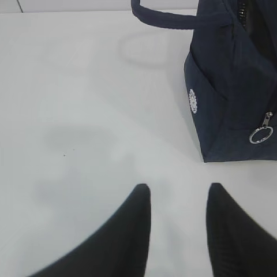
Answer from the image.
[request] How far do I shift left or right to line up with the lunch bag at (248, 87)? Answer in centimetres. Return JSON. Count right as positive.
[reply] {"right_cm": 8}
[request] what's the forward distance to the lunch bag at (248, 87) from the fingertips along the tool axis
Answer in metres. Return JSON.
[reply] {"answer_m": 0.21}
